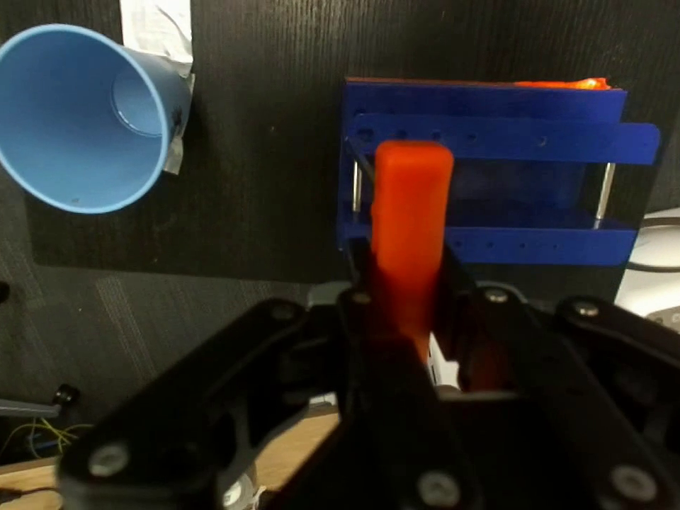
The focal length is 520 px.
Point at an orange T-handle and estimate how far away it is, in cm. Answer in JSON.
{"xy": [414, 163], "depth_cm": 13.3}
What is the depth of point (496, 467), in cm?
8.0
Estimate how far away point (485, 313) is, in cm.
12.2
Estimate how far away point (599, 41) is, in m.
0.380
